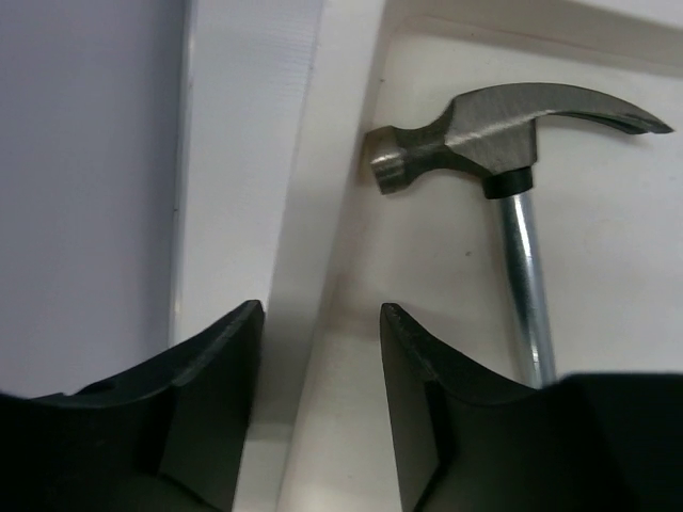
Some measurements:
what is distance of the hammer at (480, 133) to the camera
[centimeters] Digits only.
11.8
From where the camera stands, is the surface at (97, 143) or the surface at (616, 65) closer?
surface at (616, 65)
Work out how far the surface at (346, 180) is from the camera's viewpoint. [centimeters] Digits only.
10.5
